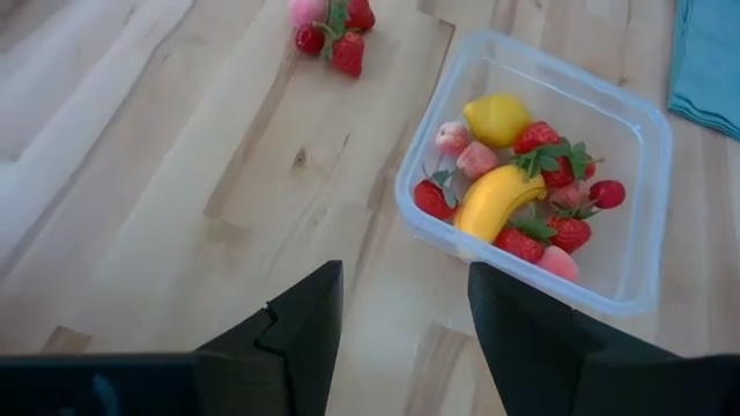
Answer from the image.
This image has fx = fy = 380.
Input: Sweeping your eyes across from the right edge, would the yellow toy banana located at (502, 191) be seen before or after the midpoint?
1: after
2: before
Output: 2
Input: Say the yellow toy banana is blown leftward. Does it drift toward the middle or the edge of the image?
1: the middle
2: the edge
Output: 1
